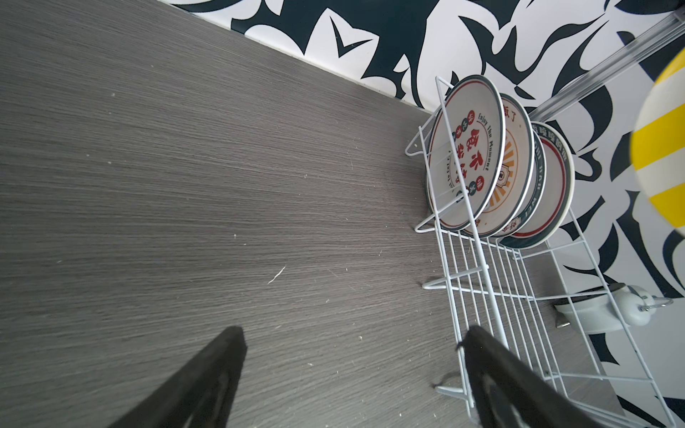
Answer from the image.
Question: Find the depth of the clock at (x=593, y=318). Measure in mm. No need to be exact. Spell it out.
Answer: four hundred twenty millimetres

Question: Find the depth of the spot at (x=145, y=341). Measure in mm. No need to be exact. Spell it out.
Answer: one hundred eighty millimetres

Question: Find the depth of the spot at (x=247, y=139). Measure in mm. No need to be exact. Spell it out.
Answer: two hundred ninety-six millimetres

Question: Find the depth of the spot at (x=217, y=43). Measure in mm. No need to be exact. Spell it out.
Answer: three hundred thirty-one millimetres

